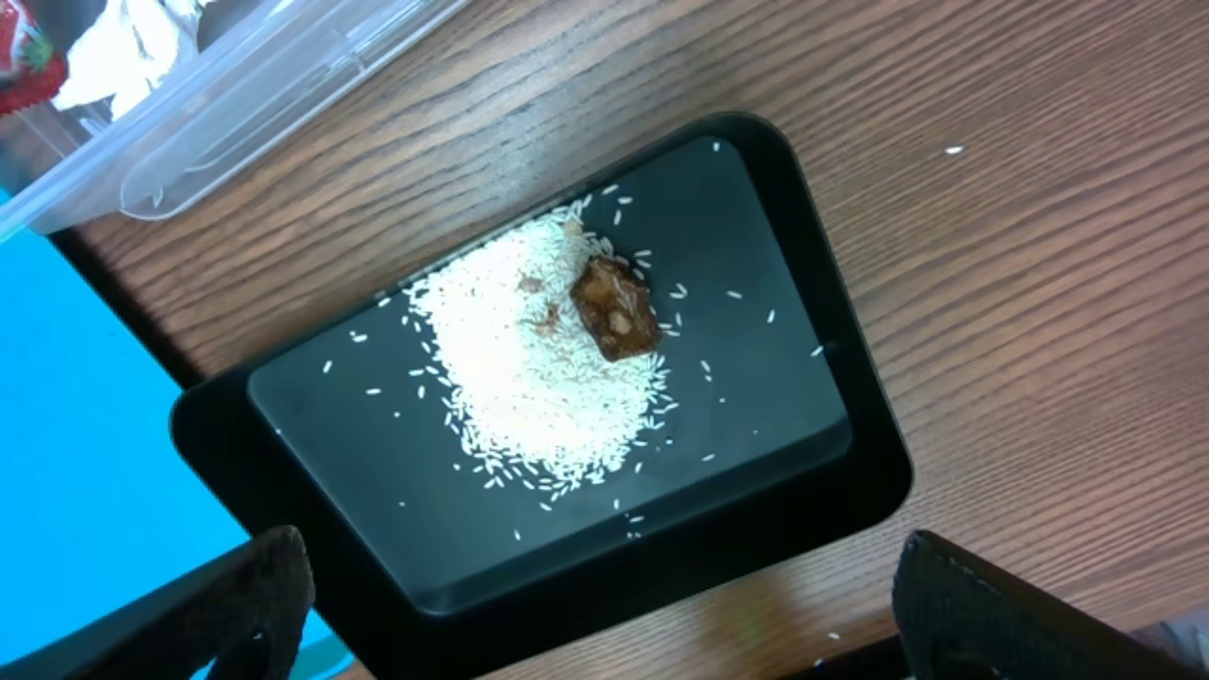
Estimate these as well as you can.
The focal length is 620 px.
How wide do my fingers need to spread to hold the small brown food scrap located at x=611, y=295 (metres)? Format: JSON
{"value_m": 0.029}
From the camera, how far is the small brown food scrap located at x=611, y=295 (metres)? Format: JSON
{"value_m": 0.247}
Length of the small brown food scrap located at x=611, y=295 (metres)? Format: JSON
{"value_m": 0.043}
